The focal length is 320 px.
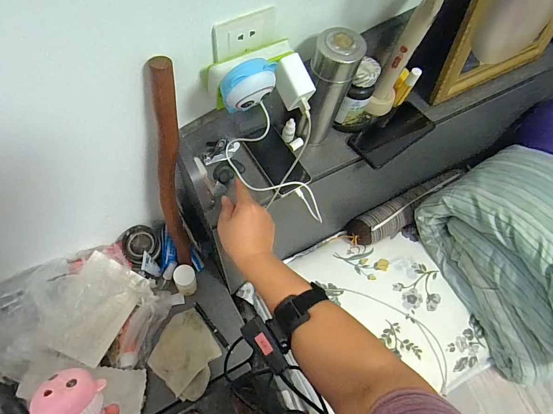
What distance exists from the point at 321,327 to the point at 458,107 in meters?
0.612

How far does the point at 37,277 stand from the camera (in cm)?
59.3

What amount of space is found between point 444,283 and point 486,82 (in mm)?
459

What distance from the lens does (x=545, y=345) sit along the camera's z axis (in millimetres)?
711

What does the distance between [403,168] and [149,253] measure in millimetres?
659

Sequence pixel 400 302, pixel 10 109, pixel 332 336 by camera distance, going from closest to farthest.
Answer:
pixel 332 336 → pixel 10 109 → pixel 400 302

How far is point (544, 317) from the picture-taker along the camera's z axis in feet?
2.226

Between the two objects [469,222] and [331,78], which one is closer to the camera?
[331,78]

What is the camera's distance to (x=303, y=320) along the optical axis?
37.7 centimetres

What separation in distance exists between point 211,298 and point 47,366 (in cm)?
35.1

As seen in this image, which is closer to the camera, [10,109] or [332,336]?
[332,336]

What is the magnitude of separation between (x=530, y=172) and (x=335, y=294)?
0.500m

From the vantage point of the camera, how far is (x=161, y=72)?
370 mm

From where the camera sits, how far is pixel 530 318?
27.84 inches

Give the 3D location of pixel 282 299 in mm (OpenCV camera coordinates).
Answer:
(6, 113, 397)

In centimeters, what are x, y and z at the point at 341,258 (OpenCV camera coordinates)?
(15.5, 12.7, 81.1)

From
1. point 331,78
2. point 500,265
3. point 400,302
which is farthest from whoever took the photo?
point 400,302

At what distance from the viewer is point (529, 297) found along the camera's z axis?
0.689 metres

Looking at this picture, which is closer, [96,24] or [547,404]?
[96,24]

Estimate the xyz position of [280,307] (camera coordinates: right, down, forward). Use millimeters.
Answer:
(4, 122, 395)

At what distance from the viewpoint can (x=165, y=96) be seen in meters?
0.387

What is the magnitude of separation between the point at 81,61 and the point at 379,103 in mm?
617

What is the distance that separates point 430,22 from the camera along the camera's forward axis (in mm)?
503
